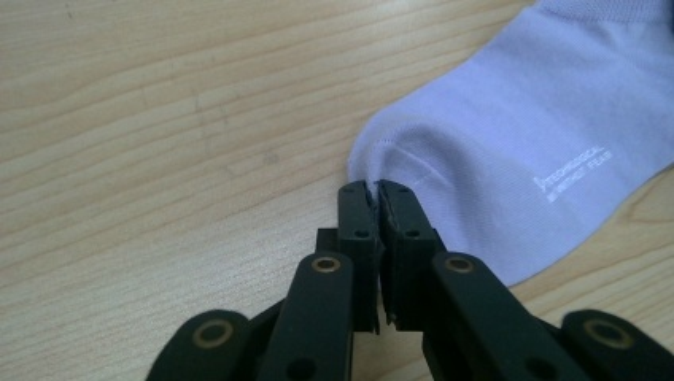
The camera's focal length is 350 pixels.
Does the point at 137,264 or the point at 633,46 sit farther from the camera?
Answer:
the point at 633,46
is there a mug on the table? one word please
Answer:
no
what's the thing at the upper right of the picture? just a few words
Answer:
a pale lavender sock
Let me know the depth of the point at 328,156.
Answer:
12.9 cm
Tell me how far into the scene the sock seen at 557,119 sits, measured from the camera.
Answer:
12.7 cm
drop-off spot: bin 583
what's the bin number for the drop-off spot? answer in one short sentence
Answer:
the drop-off spot is bin 583.
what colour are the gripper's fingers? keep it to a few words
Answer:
black
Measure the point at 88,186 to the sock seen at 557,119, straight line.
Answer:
17.0 cm
